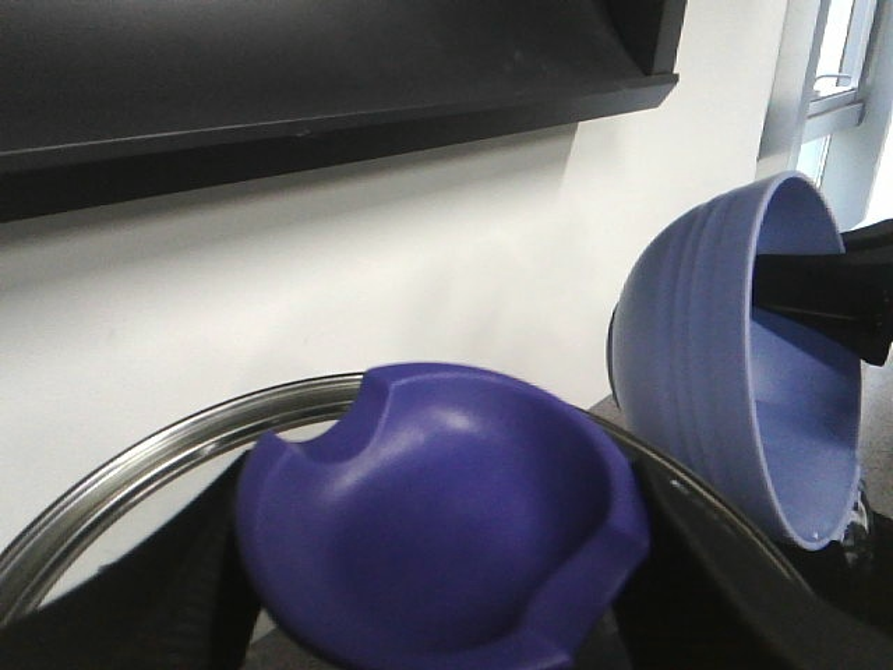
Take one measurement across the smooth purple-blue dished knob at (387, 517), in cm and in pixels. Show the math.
Actual size: about 5.6 cm
Edges: (237, 517), (645, 517)
Apparent size = 645 - 237 = 408 px
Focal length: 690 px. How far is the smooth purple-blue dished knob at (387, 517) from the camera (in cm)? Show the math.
Distance = focal length * actual size / apparent size = 690 * 5.6 / 408 = 9.5 cm
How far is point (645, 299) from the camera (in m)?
0.260
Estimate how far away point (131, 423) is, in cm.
32.8
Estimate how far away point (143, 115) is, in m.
0.240
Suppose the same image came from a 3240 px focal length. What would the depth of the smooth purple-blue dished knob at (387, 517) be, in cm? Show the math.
Distance = focal length * actual size / apparent size = 3240 * 5.6 / 408 = 44.5 cm
